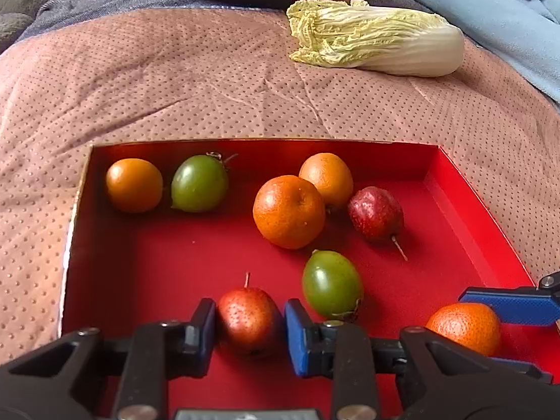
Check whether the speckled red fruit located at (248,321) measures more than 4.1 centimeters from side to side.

No.

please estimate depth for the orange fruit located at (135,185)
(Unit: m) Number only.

0.192

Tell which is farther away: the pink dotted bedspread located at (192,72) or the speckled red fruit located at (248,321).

pink dotted bedspread

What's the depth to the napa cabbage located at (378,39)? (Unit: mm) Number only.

338

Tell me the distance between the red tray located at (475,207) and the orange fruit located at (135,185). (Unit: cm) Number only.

21.1

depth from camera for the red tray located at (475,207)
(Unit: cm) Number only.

21.5

